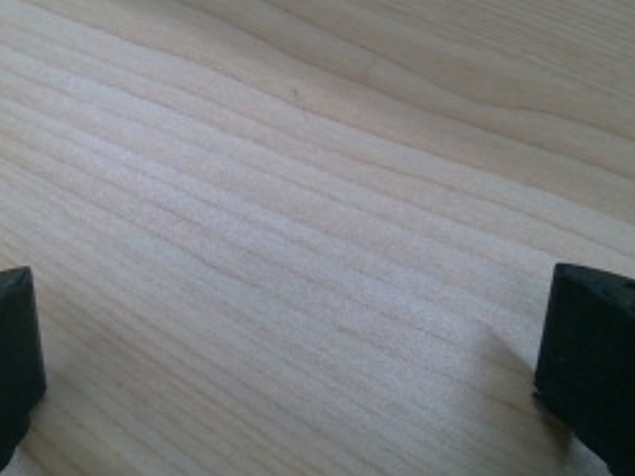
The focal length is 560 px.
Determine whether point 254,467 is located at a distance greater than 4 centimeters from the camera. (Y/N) Y.
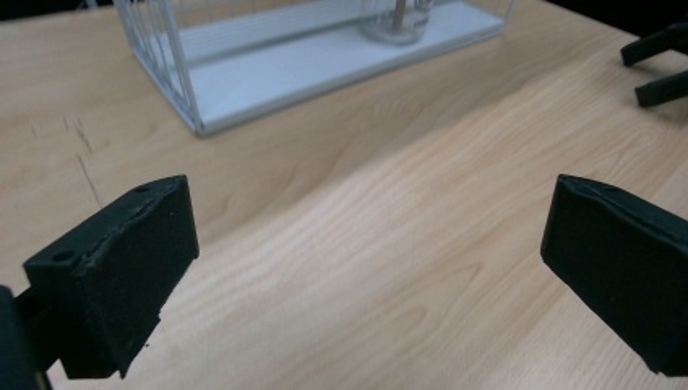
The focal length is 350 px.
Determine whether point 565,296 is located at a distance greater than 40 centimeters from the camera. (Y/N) N.
